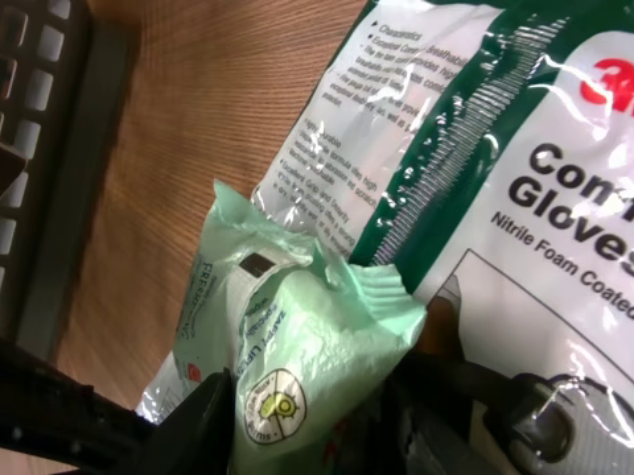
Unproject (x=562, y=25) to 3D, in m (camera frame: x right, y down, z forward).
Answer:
(0.047, -0.041, 0.083)

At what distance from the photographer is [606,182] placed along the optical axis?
0.072m

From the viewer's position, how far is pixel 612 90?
0.074 m

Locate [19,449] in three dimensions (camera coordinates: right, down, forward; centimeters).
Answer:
(-7.6, 5.4, 10.6)

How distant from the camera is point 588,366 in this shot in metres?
0.070

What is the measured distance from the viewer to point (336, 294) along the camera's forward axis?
0.092 metres

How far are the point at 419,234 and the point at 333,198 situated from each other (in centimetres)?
3.1

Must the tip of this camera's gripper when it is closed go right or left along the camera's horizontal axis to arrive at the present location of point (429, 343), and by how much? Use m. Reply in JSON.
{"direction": "right", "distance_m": 0.027}

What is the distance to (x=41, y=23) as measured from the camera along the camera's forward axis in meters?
0.278

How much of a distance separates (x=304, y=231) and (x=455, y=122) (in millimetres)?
52

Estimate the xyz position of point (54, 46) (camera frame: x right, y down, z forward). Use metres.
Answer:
(-0.181, -0.132, 0.288)

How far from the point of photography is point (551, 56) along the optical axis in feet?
0.271

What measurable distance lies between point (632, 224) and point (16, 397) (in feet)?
0.501

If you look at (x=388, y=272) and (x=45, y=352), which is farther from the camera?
(x=45, y=352)

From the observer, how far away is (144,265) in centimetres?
23.8

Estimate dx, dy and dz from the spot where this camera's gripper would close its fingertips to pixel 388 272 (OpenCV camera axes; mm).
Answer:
(19, -27, 1)

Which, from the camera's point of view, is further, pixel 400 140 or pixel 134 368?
pixel 134 368

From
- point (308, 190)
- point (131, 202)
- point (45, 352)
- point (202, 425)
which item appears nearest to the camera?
point (202, 425)

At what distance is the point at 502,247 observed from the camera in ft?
0.275

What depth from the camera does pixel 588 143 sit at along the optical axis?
7.5 centimetres

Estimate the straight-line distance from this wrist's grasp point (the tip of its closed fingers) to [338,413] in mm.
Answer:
17

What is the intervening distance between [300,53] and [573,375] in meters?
0.146

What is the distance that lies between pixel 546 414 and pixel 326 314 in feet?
0.136

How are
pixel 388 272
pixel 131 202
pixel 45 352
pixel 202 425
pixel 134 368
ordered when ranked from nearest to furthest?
1. pixel 202 425
2. pixel 388 272
3. pixel 134 368
4. pixel 131 202
5. pixel 45 352

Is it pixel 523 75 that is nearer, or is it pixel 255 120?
pixel 523 75

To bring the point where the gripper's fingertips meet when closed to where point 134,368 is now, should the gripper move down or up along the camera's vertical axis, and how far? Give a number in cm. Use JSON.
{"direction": "down", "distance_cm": 3.5}

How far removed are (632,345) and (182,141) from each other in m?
0.216
